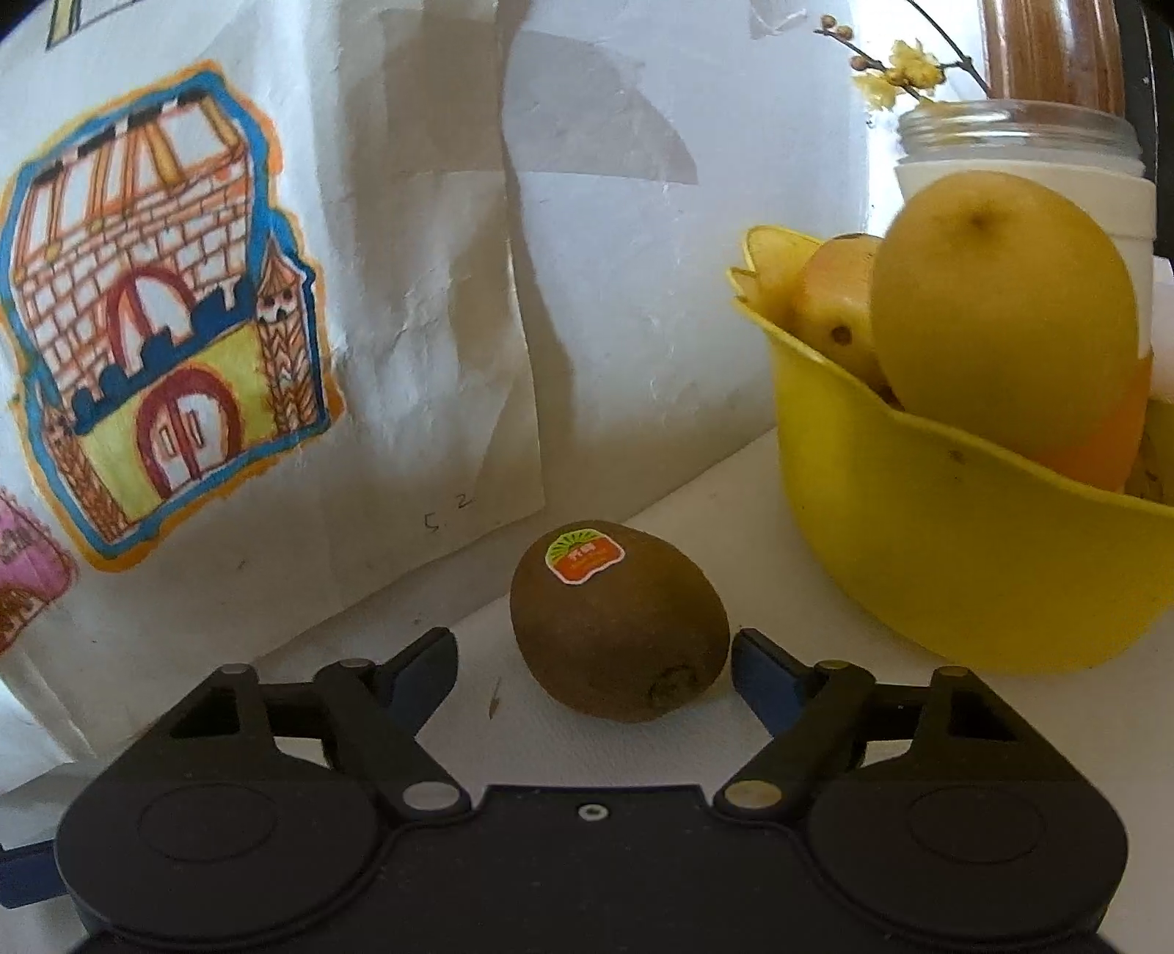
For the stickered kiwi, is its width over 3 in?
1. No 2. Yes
1.
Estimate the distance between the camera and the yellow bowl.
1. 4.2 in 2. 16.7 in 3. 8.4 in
1.
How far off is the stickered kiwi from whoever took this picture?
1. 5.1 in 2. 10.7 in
1.
